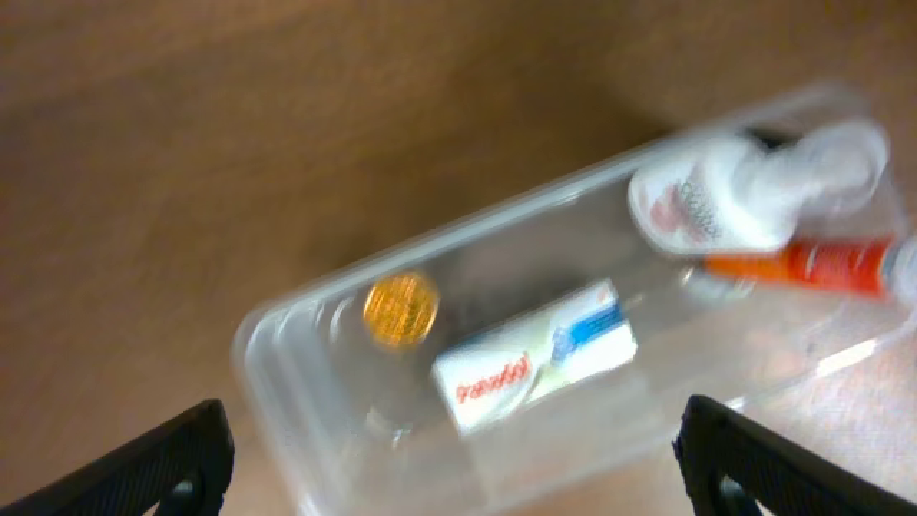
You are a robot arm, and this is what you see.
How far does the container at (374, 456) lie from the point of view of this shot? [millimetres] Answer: 317 millimetres
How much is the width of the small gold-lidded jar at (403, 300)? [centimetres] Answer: 3.9 centimetres
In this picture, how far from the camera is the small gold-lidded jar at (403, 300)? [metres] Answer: 0.260 metres
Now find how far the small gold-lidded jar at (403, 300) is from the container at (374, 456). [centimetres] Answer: 12.9 centimetres
